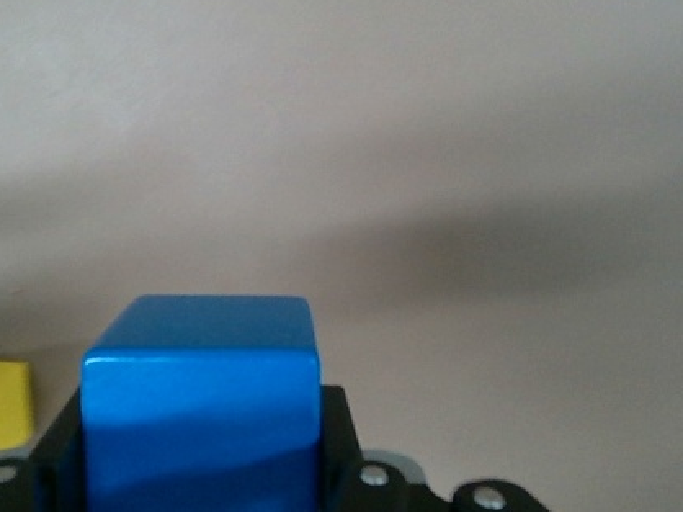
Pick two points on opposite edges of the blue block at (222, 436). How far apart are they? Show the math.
Actual size ≈ 4.8 cm
Opposite edges: (85, 436), (317, 436)
Size in pixels = 317 - 85 = 232 px
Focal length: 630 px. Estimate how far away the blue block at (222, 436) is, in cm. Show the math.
Depth = focal length · actual size / size in pixels = 630 · 4.8 / 232 = 13.0 cm
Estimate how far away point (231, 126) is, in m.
0.346
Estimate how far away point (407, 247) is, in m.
0.346
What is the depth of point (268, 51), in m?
0.337
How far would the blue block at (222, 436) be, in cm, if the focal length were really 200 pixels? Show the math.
Depth = focal length · actual size / size in pixels = 200 · 4.8 / 232 = 4.1 cm
